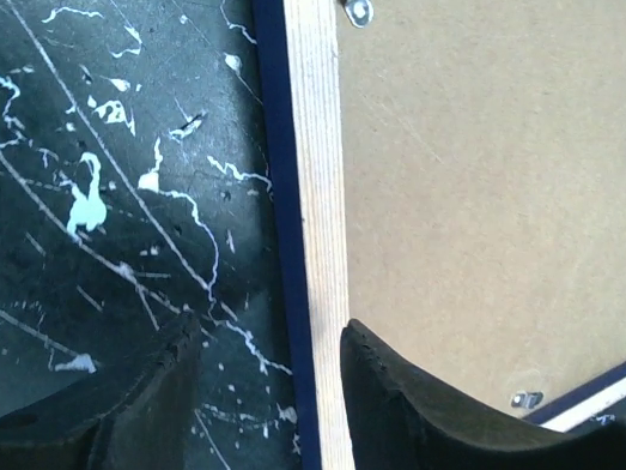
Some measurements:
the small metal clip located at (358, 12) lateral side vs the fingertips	right
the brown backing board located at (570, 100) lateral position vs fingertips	11.8 centimetres right
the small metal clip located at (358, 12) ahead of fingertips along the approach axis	6.8 centimetres
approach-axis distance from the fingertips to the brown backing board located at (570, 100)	9.7 centimetres
